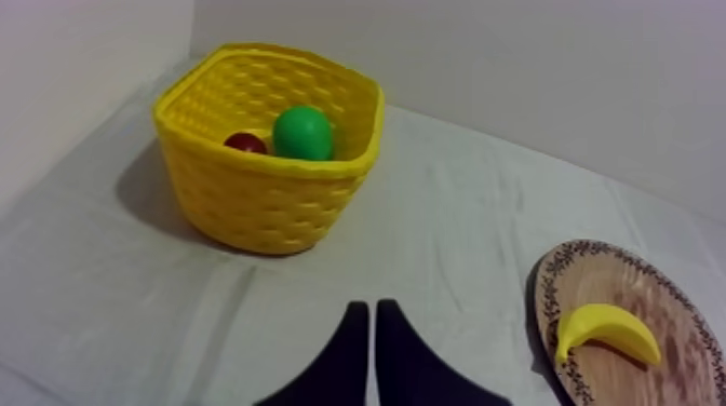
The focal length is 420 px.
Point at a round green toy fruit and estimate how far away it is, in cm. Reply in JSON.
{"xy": [300, 132], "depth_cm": 39.9}
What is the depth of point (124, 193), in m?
0.35
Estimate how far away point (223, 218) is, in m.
0.30
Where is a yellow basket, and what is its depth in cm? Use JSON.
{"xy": [263, 201], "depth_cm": 28.6}
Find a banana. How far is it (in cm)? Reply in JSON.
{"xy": [601, 322], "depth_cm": 33.0}
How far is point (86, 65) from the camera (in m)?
0.37
